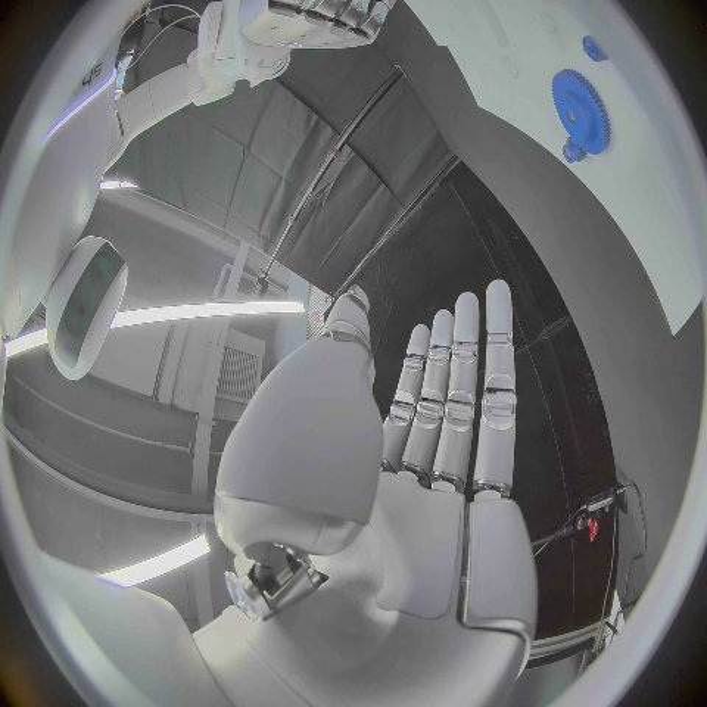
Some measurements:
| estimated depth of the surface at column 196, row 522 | 0.987 metres. |
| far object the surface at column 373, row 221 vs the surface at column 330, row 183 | The surface at column 373, row 221. |
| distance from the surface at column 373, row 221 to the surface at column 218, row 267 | 2.041 metres. |
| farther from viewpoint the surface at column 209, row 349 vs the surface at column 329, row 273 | The surface at column 209, row 349. |
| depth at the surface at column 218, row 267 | 2.011 metres. |
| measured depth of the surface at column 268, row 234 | 0.922 metres. |
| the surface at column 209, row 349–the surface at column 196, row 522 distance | 1.188 metres. |
